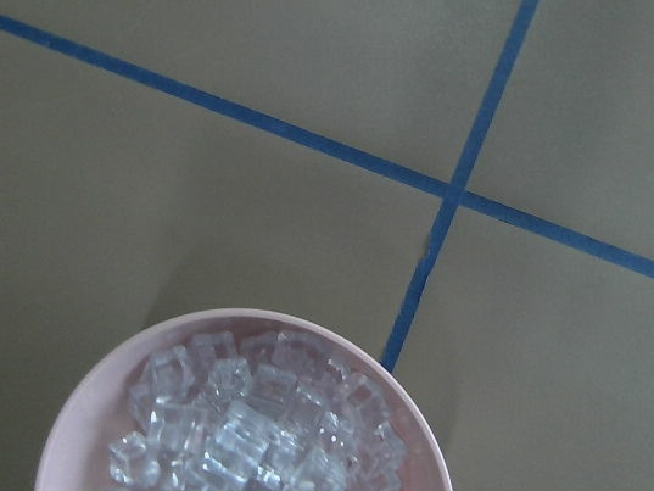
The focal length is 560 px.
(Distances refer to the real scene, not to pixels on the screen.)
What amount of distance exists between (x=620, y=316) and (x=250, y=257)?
23.4 centimetres

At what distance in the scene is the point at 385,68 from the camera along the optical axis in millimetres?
365

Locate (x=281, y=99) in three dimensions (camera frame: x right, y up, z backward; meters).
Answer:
(-0.030, 0.096, -0.367)

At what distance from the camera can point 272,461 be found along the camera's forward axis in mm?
303

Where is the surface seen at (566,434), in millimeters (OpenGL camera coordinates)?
(148, -116, -353)

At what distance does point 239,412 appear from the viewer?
1.003 ft

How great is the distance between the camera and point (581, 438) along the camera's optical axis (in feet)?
1.157

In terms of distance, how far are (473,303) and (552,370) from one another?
6.3 centimetres

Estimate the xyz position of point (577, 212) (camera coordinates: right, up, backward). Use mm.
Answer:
(157, 21, -356)

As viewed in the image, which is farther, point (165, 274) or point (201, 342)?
point (165, 274)

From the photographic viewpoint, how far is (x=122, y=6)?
1.229 feet

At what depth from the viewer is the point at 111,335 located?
1.211ft

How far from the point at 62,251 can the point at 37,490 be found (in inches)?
6.21

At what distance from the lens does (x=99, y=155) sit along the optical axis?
37.2cm

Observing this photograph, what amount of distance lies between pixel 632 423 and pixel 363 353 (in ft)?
0.655

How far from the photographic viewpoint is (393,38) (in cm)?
36.5

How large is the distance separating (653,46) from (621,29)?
22mm

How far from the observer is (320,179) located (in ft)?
1.196

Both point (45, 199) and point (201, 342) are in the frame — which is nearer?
point (201, 342)

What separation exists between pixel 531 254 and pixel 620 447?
0.129 m

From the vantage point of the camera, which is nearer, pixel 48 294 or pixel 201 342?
pixel 201 342
